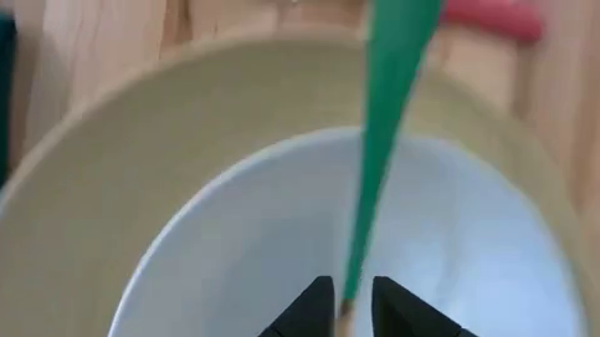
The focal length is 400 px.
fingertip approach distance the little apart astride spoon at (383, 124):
0.8 centimeters
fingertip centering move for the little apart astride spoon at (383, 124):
right: 0.5 centimeters, then up: 4.5 centimeters
